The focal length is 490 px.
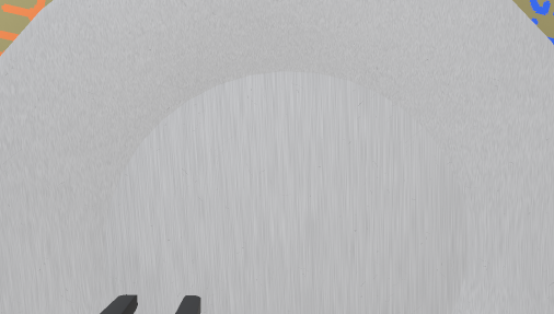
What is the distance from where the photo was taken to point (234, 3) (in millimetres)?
181

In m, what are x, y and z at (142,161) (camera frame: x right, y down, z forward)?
(-0.054, 0.001, 0.202)

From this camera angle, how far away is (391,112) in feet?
0.648

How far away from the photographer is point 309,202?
206 millimetres

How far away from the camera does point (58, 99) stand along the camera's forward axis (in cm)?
18.8

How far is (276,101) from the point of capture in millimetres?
197

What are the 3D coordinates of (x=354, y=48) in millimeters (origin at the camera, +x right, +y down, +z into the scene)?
(30, -43, 188)

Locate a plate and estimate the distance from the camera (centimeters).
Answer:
(283,170), 20.3 centimeters

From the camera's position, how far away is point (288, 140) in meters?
0.200

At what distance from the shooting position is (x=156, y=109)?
7.72 inches

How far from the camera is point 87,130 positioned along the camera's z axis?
194mm
